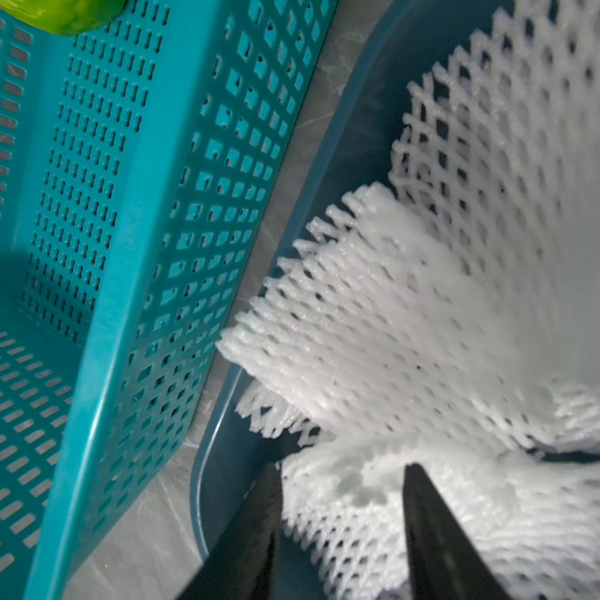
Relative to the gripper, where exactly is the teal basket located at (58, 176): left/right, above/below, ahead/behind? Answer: 20.4 cm to the left, 5.0 cm up, 19.1 cm forward
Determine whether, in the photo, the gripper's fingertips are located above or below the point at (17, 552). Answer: above
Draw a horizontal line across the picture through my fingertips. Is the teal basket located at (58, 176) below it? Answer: no
